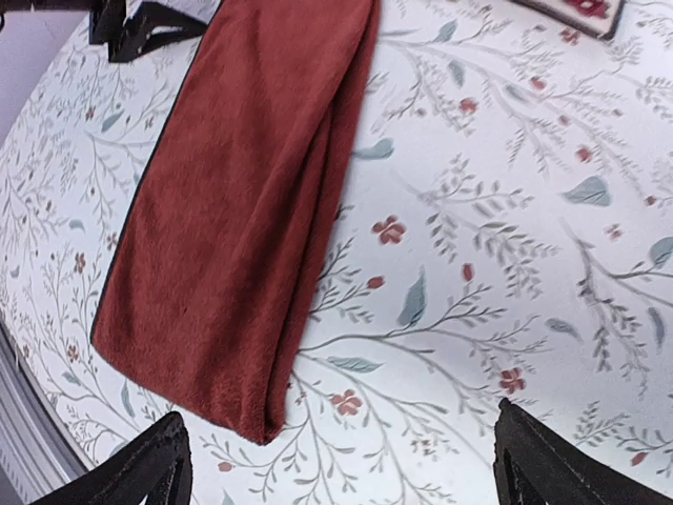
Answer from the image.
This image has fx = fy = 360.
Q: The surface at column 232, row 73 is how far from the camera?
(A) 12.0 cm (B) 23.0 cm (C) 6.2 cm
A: (B)
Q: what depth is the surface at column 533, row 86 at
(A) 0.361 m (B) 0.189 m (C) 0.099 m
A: (B)
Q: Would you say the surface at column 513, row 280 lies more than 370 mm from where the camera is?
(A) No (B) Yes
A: (A)
